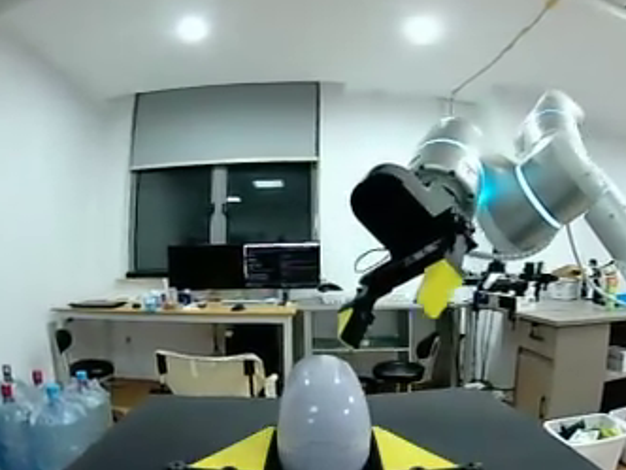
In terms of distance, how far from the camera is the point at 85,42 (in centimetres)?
209.4

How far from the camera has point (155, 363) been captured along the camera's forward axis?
282.3 centimetres

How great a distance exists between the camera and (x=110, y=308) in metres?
2.36

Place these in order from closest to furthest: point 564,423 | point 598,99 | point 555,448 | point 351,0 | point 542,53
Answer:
point 555,448, point 564,423, point 351,0, point 542,53, point 598,99

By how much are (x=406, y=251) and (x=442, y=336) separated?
8.344ft

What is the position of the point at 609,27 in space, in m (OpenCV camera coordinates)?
(1.794, -1.361, 1.691)

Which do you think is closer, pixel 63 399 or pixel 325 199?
pixel 63 399

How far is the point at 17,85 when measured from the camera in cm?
186.8

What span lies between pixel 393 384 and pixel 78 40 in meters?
2.90

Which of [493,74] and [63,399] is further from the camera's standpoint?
[493,74]

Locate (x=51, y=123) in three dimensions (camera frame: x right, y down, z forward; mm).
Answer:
(-1836, -843, 2299)

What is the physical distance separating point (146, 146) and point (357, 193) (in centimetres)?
317.7

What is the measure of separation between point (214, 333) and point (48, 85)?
2.23 meters

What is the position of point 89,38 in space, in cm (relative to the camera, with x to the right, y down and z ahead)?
(-143.9, -132.0, 206.4)

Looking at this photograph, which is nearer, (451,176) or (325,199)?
(451,176)

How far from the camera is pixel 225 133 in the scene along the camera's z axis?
3.13m

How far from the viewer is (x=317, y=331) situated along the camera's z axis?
280.0cm

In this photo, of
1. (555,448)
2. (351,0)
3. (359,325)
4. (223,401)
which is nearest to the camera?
(359,325)

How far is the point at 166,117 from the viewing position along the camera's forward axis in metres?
3.13

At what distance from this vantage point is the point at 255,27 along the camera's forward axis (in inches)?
88.50

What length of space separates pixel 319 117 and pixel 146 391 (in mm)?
2521

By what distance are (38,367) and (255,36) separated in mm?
2566

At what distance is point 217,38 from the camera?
235.6 cm
